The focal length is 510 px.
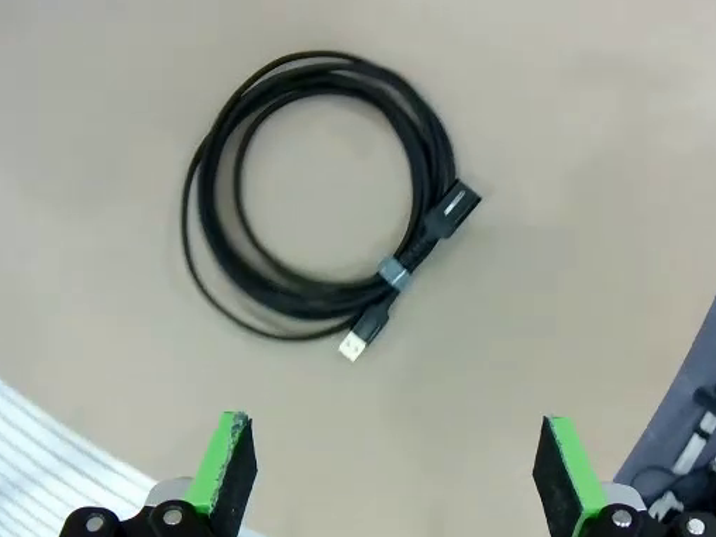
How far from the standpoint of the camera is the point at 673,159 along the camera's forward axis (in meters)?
0.284

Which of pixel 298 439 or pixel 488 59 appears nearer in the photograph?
pixel 488 59

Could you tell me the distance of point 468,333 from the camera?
0.302 meters

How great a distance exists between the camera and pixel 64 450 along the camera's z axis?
0.483 m

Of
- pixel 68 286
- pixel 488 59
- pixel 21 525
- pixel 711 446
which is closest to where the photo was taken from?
pixel 488 59

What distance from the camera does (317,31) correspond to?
28.3cm

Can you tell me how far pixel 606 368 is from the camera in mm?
302

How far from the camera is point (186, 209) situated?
28.6cm

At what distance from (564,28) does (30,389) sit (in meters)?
0.446

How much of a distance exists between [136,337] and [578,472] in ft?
0.938

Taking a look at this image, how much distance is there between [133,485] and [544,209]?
1.601 feet

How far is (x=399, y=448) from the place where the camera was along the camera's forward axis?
31.3cm

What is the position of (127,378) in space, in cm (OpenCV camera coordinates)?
(-15.5, 7.3, 31.4)

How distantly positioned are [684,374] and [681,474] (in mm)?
331

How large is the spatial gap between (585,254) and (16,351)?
15.80 inches

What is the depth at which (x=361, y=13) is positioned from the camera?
0.281 m

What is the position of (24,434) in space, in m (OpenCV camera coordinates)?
(-0.392, 0.190, 0.484)

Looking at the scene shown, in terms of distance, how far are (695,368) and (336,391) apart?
1.316 metres

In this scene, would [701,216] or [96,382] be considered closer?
[701,216]

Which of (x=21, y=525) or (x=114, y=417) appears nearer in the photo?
(x=114, y=417)

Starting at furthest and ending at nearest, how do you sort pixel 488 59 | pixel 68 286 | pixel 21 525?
pixel 21 525 → pixel 68 286 → pixel 488 59

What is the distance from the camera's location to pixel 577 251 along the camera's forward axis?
0.963ft

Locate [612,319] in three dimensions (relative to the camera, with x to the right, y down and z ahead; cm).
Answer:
(16.3, 3.2, 29.8)
